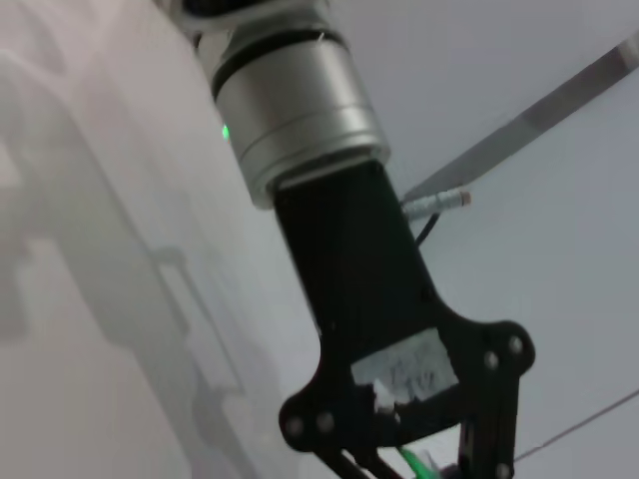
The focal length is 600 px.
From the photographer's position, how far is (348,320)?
0.721 ft

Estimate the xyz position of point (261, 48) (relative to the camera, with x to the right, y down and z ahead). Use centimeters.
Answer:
(-2.4, -7.1, 22.4)

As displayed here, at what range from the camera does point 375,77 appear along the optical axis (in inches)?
32.67

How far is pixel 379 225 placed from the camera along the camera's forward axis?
22.7 cm

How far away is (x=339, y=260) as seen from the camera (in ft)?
0.74

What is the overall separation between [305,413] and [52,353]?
85mm

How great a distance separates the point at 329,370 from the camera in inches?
8.49

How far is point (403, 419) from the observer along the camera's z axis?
0.21m

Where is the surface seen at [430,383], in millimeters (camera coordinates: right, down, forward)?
(36, 50, 211)

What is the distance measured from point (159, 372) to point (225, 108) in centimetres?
10.5

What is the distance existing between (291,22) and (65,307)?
128 mm

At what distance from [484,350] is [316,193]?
8.5cm

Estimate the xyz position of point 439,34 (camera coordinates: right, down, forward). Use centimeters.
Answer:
(14.9, -27.2, 80.1)

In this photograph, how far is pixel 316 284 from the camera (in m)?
0.23

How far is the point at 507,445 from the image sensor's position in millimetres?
210

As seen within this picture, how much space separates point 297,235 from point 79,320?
0.08m

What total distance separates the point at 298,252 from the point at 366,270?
1.07 inches

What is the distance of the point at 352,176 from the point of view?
0.23m
